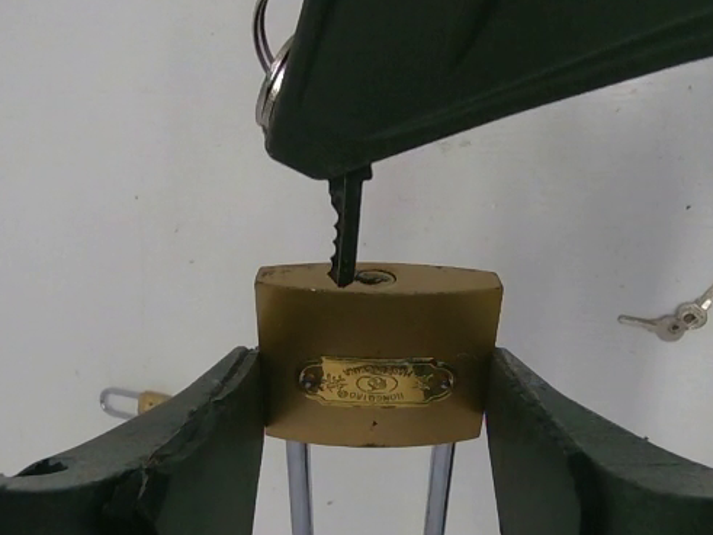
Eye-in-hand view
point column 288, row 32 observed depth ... 15.2 inches
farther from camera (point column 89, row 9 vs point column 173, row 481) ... point column 89, row 9
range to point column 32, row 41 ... 19.0 inches
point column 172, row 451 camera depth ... 3.2 inches
